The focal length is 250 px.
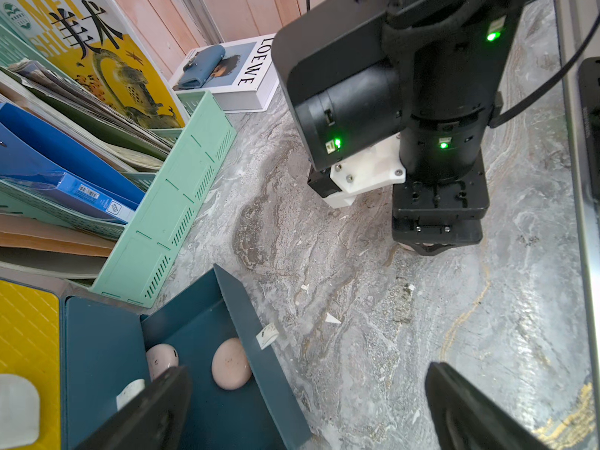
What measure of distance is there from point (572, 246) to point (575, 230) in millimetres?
18

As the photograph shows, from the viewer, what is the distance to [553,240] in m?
0.245

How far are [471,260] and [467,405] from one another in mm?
231

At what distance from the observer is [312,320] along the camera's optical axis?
0.287m

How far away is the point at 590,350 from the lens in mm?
203

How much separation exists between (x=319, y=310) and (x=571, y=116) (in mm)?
367

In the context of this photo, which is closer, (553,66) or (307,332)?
(307,332)

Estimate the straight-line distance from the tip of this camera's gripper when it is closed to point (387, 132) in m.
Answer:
0.127

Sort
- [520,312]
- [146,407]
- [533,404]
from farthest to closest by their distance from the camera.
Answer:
[520,312] > [533,404] > [146,407]

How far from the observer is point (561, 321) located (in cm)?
21.7

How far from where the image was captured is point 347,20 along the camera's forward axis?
0.115 metres

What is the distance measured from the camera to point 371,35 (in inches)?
4.50

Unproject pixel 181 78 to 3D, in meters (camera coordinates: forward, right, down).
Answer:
(0.537, -0.245, -0.285)

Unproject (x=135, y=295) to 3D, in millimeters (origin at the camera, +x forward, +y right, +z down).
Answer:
(341, -220, 89)

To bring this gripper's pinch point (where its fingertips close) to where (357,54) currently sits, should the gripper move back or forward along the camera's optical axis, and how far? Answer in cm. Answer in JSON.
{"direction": "forward", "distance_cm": 2.4}

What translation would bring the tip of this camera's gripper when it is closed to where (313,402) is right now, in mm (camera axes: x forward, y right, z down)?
(157, 11, 116)

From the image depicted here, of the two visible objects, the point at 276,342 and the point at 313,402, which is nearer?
the point at 313,402

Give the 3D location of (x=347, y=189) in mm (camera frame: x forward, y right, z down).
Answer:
(229, 43, -30)

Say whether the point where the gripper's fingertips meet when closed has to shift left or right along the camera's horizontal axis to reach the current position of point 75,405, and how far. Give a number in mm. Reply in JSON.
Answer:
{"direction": "left", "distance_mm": 151}

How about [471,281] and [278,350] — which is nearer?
[471,281]

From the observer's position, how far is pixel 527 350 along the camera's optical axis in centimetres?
21.5

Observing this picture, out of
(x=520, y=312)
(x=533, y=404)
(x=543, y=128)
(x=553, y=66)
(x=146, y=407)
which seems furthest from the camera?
(x=553, y=66)

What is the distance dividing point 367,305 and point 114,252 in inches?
12.04

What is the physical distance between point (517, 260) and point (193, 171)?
0.435 meters

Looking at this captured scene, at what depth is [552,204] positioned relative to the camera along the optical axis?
259mm

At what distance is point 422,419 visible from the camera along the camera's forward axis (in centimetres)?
21.8

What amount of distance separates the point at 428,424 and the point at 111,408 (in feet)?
0.840
